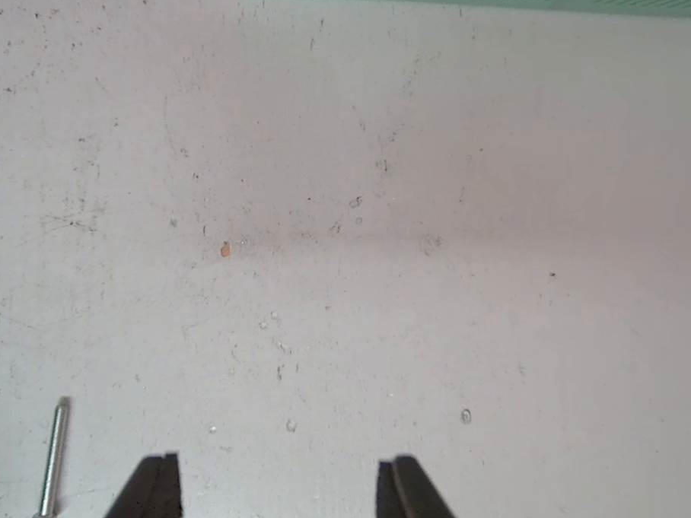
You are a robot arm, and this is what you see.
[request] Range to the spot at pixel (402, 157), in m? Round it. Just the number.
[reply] 0.25
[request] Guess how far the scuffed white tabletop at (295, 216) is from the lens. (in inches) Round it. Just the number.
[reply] 9
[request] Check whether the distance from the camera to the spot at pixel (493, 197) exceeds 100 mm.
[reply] Yes.
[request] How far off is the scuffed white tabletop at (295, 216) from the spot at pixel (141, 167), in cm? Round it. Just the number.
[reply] 7
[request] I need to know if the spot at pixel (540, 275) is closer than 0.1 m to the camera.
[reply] No.
